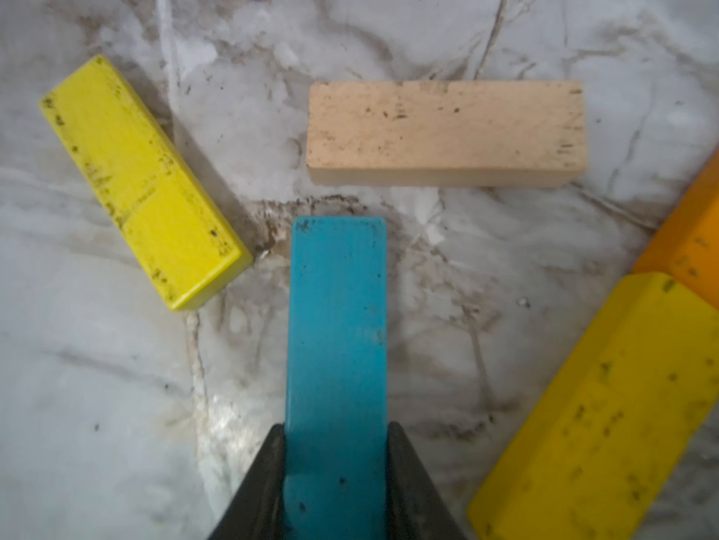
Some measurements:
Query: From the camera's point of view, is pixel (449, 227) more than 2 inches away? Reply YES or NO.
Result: YES
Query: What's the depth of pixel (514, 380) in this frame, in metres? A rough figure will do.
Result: It's 0.11 metres away.
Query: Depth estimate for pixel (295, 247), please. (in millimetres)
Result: 91 millimetres from the camera.
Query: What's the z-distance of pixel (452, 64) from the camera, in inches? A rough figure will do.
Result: About 5 inches.
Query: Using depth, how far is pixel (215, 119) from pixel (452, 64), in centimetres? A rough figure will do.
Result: That's roughly 9 centimetres.
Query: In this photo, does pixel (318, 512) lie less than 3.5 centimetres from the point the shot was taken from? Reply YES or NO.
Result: NO
